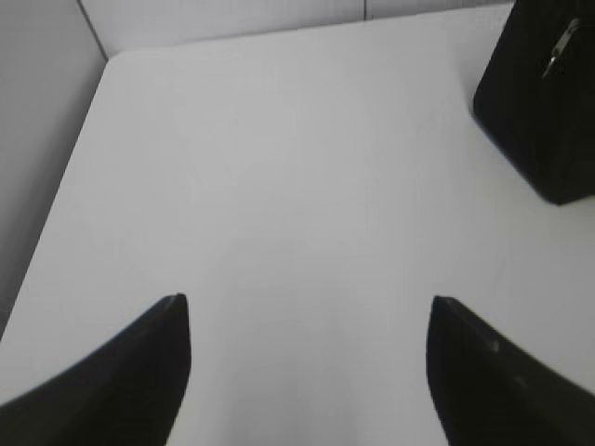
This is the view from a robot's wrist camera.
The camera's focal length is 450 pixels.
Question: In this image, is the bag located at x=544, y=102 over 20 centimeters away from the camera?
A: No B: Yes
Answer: B

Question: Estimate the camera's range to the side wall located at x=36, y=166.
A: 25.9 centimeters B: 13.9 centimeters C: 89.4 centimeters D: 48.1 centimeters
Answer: D

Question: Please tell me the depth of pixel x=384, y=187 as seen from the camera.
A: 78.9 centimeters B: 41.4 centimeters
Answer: B

